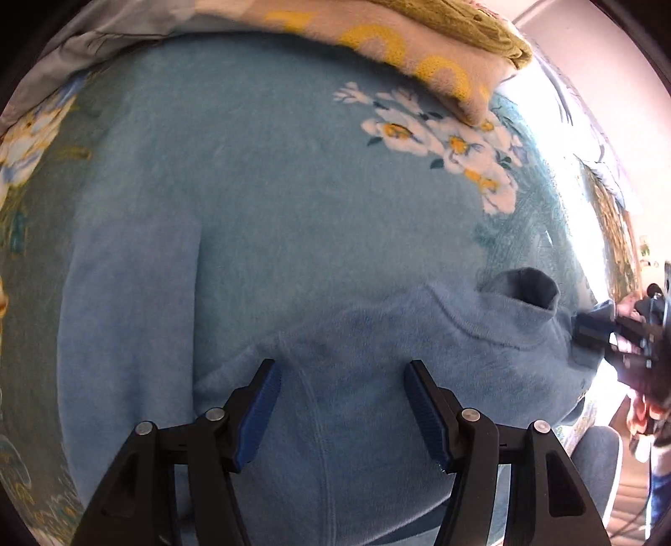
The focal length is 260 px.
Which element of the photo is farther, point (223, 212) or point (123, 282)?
point (223, 212)

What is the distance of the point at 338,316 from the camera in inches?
4.80

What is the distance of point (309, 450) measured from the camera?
10.1cm

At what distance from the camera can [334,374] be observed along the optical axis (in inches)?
4.45

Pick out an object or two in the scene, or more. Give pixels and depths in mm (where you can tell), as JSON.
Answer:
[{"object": "light blue fleece garment", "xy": [335, 336], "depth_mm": 119}, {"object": "sleeve", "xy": [134, 294], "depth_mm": 97}, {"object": "olive green knitted cloth", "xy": [469, 25]}]

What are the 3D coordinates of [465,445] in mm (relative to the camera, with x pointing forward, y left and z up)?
(61, -39, -47)

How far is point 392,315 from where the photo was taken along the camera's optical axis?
0.124 m

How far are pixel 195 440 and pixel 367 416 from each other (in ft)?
0.253

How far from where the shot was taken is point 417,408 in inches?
3.65

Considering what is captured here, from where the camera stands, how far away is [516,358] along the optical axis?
11.9cm

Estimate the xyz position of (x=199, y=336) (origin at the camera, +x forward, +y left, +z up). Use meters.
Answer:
(0.113, 0.068, -0.023)

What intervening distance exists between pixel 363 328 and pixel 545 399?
12.7cm

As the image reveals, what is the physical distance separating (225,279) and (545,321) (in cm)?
19.3

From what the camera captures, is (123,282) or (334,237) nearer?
(123,282)

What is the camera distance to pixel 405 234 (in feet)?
0.500

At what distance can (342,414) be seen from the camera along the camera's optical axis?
0.355 ft

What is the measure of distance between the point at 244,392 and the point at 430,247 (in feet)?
0.436
